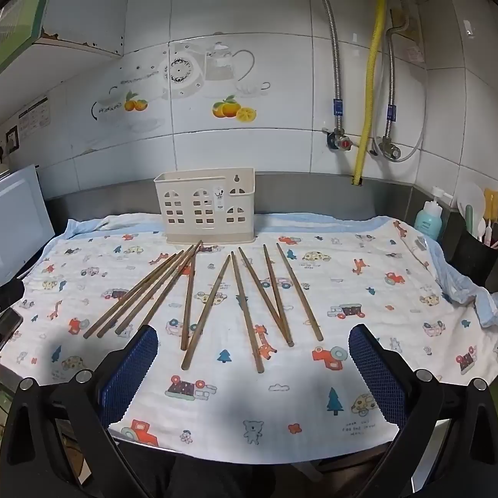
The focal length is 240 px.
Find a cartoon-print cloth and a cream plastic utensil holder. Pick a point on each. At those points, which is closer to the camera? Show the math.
Cartoon-print cloth: at (310, 407), depth ≈ 20.9 cm
Cream plastic utensil holder: at (208, 206), depth ≈ 43.6 cm
Comparison: 20.9 < 43.6
Closer to the camera: cartoon-print cloth
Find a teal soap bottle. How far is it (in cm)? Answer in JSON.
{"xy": [429, 222], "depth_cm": 41.1}
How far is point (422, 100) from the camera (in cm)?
39.2
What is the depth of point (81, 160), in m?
0.499
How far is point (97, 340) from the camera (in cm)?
27.6
